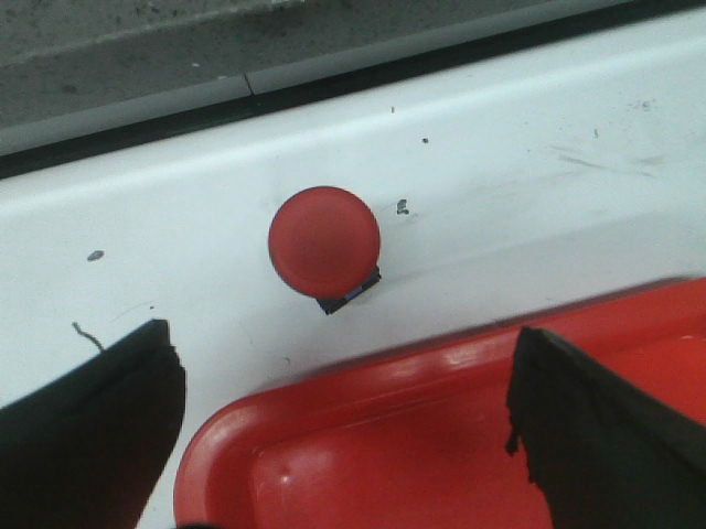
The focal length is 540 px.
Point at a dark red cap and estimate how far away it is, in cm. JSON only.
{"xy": [324, 231], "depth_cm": 18.2}
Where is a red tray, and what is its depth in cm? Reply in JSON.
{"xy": [388, 443], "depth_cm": 23.6}
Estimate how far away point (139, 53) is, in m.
0.185
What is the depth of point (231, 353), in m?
0.243
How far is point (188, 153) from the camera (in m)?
0.266
